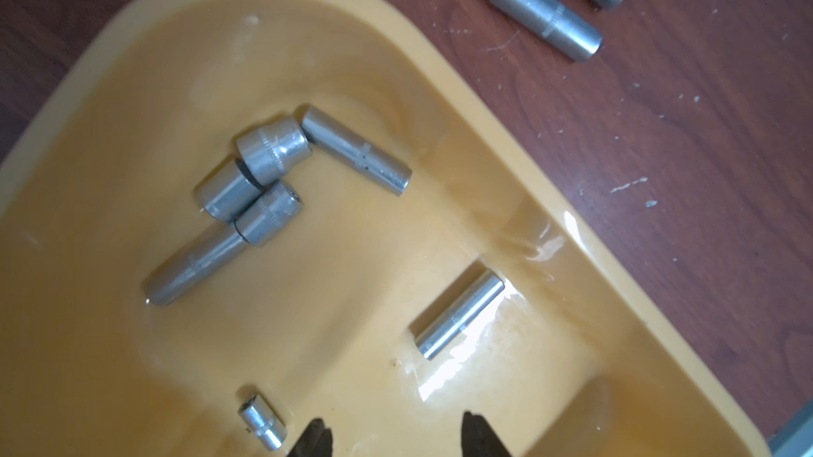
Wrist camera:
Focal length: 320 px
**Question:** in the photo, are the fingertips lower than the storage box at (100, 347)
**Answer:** yes

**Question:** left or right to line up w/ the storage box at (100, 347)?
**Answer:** left

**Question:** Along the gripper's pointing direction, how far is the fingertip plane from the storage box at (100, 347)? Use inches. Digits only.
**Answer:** 1.1

